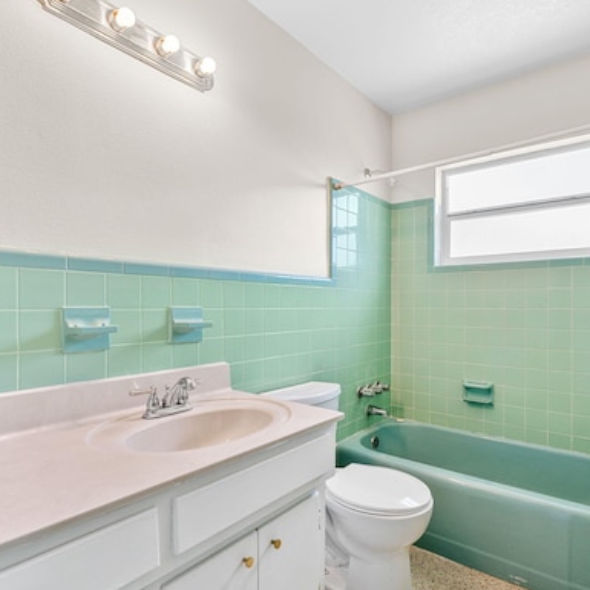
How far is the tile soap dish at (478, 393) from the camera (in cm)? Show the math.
Endpoints: (462, 393), (494, 393)
Real span ≈ 20.2 cm
Span in pixels = 494 − 462 = 32 px
Focal length ≈ 380 px
Depth = focal length × real span / span in pixels = 380 × 20.2 / 32 = 239.9 cm
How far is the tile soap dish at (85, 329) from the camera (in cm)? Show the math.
Endpoints: (62, 329), (117, 329)
Real span ≈ 17.6 cm
Span in pixels = 117 − 62 = 55 px
Depth = focal length × real span / span in pixels = 380 × 17.6 / 55 = 121.6 cm
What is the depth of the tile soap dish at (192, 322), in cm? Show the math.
Endpoints: (169, 324), (211, 324)
Real span ≈ 16.6 cm
Span in pixels = 211 − 169 = 42 px
Depth = focal length × real span / span in pixels = 380 × 16.6 / 42 = 150.2 cm
